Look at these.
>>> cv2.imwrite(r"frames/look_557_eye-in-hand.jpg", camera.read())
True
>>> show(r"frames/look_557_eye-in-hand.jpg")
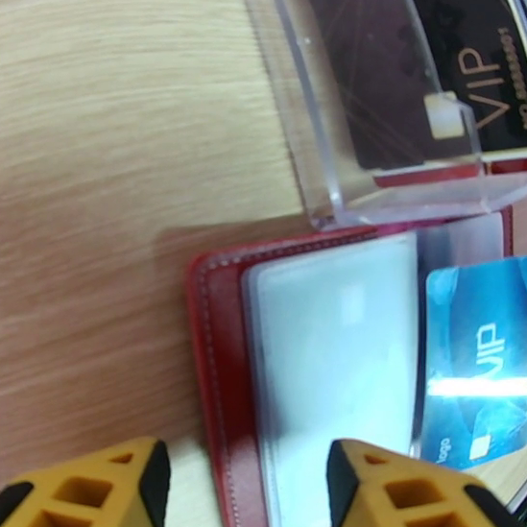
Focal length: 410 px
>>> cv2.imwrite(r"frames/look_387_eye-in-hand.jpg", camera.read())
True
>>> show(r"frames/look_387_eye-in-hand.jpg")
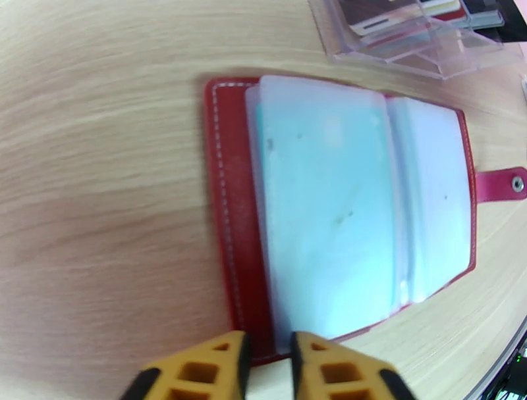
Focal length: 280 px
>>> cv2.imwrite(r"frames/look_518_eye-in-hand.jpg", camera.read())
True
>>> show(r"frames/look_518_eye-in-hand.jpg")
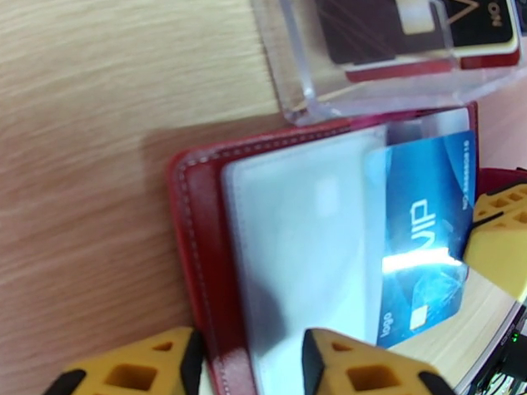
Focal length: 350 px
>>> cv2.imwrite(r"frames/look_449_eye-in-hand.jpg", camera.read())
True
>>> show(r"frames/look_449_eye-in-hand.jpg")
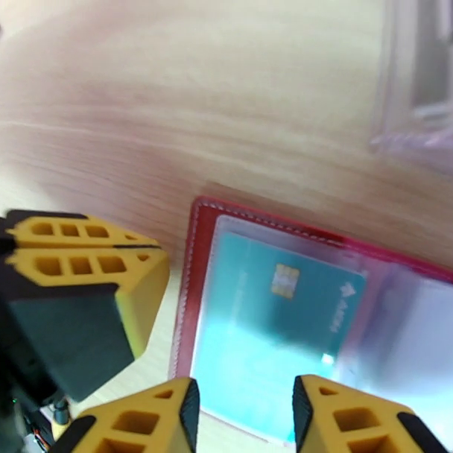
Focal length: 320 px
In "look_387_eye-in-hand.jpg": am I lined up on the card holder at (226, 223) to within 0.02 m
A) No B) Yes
A
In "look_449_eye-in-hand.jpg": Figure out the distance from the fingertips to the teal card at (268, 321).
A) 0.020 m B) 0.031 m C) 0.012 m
B
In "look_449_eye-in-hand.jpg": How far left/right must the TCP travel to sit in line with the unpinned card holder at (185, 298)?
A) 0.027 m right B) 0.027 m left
B
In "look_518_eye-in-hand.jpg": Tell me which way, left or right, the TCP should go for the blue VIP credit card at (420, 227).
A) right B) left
A
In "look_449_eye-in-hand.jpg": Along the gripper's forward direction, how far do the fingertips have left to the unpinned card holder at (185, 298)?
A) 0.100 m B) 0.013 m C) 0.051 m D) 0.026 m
C
